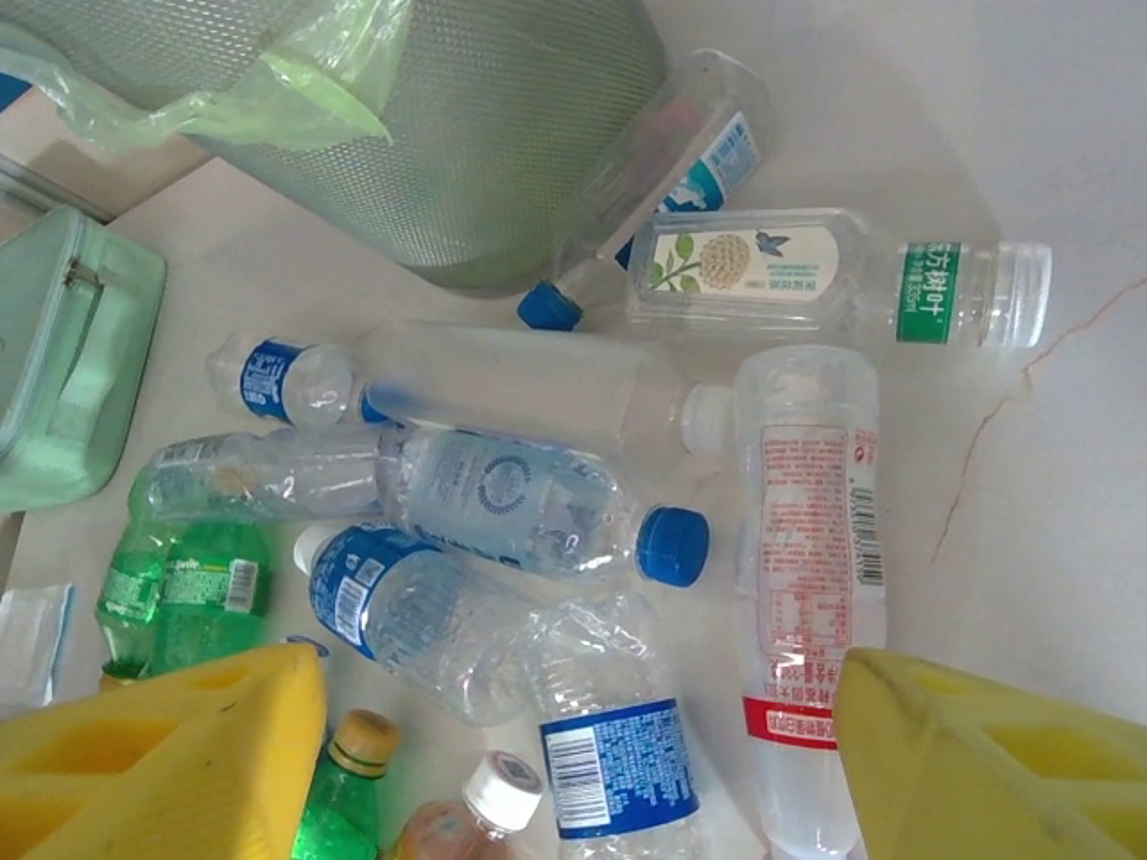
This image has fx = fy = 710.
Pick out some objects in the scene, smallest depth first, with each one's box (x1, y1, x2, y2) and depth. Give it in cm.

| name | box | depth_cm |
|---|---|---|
| white bottle with red label | [731, 346, 887, 860] | 24.1 |
| green plastic bag | [0, 0, 414, 150] | 25.6 |
| clear plastic bottle | [525, 595, 706, 860] | 26.0 |
| clear plastic bottle | [627, 210, 1052, 349] | 27.0 |
| clear plastic bottle | [380, 751, 543, 860] | 29.0 |
| clear plastic bottle | [133, 423, 710, 588] | 30.5 |
| metal mesh trash bin | [0, 0, 665, 292] | 30.5 |
| clear plastic bottle | [364, 322, 704, 475] | 30.7 |
| clear plastic bottle | [294, 523, 538, 726] | 31.1 |
| green plastic bottle | [290, 710, 401, 860] | 33.2 |
| clear plastic bottle | [518, 50, 774, 331] | 33.2 |
| green plastic bottle | [149, 521, 271, 674] | 42.3 |
| clear plastic bottle | [206, 333, 355, 428] | 43.2 |
| green plastic bottle | [95, 520, 179, 688] | 45.5 |
| mint green case | [0, 208, 167, 511] | 60.1 |

